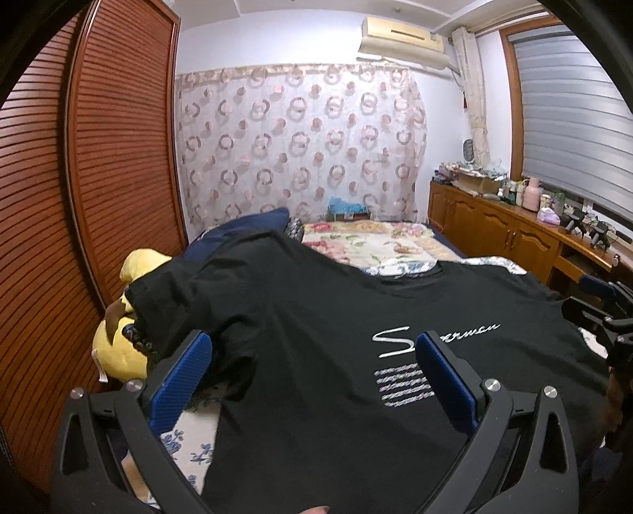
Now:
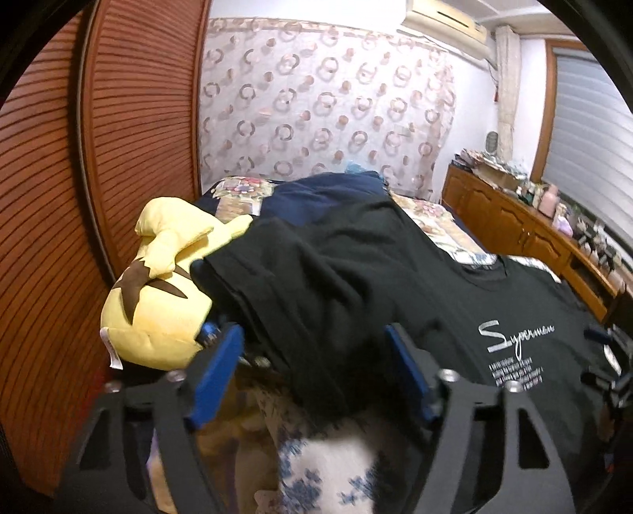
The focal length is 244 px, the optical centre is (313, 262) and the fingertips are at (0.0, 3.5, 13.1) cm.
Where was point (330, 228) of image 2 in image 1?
[207, 261]
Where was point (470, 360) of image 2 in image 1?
[342, 370]
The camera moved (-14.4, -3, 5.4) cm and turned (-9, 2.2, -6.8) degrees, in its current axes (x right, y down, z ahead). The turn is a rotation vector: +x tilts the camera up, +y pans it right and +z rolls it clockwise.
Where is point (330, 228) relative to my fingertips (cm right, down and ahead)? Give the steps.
Match in image 1: (207, 261)
Lens distortion: too large to triangulate
Estimated depth ≈ 19.4 cm
Right of the camera = (x - centre x) × depth / focal length = (330 - 313) × 19.4 / 244 = 1.4 cm
Down from the camera = (y - centre y) × depth / focal length = (228 - 262) × 19.4 / 244 = -2.7 cm
From the fingertips = (right, down, depth) - fingertips = (1.4, -2.7, 19.4) - (0.0, 3.5, 13.1) = (1.4, -6.2, 6.3) cm
Between the fingers? no
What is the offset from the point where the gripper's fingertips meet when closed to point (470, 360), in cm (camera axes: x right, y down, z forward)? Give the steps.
Match in image 1: (342, 370)
Lens distortion: too large to triangulate
Estimated depth ≈ 18.4 cm
Right of the camera ≈ 15.1 cm
Down from the camera ≈ 9.4 cm
From the fingertips = (right, down, depth) - fingertips = (15.1, 9.4, 18.4) - (0.0, 3.5, 13.1) = (15.1, 5.9, 5.3) cm
Between the fingers? no
